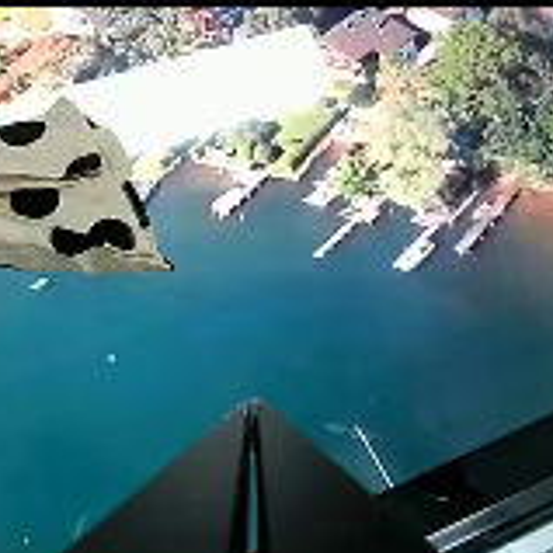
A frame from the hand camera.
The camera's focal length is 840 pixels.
What's the z-distance of the spot at pixel (408, 252) from the camera? [meters] -> 0.458 m.
How far away from the viewer does the spot at pixel (92, 314) sit? [meters] -> 0.413 m.
Which one's further back, the spot at pixel (60, 485) or the spot at pixel (377, 109)? -> The spot at pixel (377, 109).
